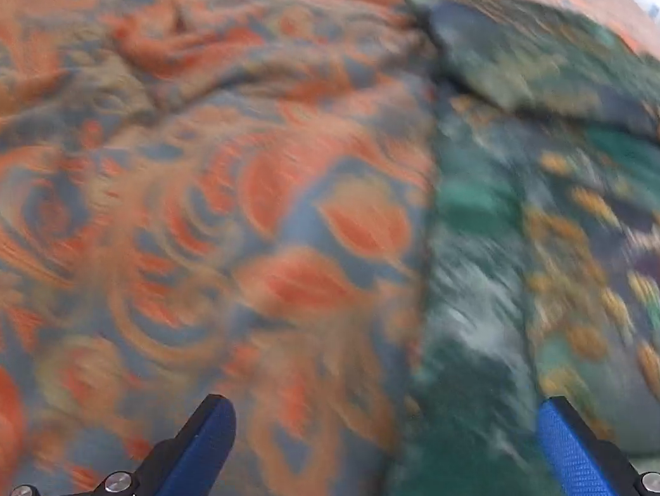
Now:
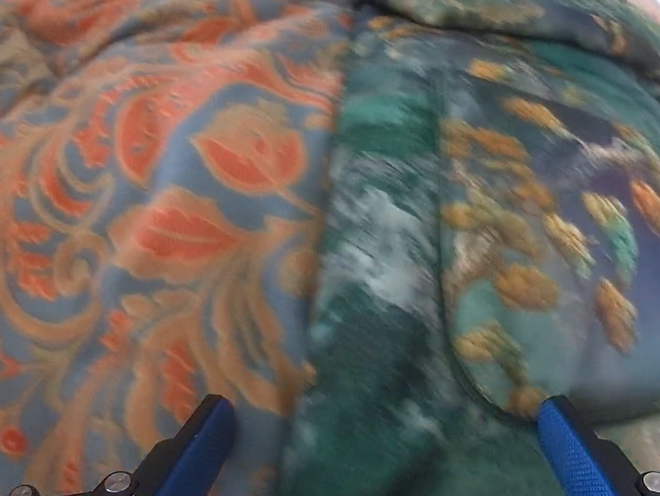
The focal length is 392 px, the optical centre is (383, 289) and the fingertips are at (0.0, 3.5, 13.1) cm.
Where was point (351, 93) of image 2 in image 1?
[447, 177]
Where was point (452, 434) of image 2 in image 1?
[529, 456]
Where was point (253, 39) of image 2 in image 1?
[355, 110]
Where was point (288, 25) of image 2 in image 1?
[383, 97]
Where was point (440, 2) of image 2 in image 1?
[514, 89]
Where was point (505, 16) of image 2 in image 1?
[567, 104]
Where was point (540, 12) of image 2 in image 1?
[597, 101]
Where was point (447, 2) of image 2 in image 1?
[520, 91]
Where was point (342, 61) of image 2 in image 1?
[432, 140]
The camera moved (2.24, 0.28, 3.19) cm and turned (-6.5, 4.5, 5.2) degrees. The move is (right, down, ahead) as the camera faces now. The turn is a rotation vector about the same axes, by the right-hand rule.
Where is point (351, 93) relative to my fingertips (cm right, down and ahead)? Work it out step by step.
Same point in image 1: (447, 177)
Lens distortion: too large to triangulate
Depth: about 14.5 cm
Right of the camera: about -1.3 cm
Down from the camera: about -8.0 cm
From the fingertips = (right, down, depth) - fingertips = (-1.3, -8.0, 14.5) - (0.0, 3.5, 13.1) = (-1.3, -11.5, 1.4) cm
Would the fingertips close on that exact spot? no
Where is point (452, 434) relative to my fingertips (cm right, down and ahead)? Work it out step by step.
Same point in image 1: (529, 456)
Lens distortion: too large to triangulate
Depth: about 9.5 cm
Right of the camera: about 1.8 cm
Down from the camera: about 3.7 cm
From the fingertips = (right, down, depth) - fingertips = (1.8, 3.7, 9.5) - (0.0, 3.5, 13.1) = (1.8, 0.2, -3.6) cm
Would the fingertips close on that exact spot? maybe
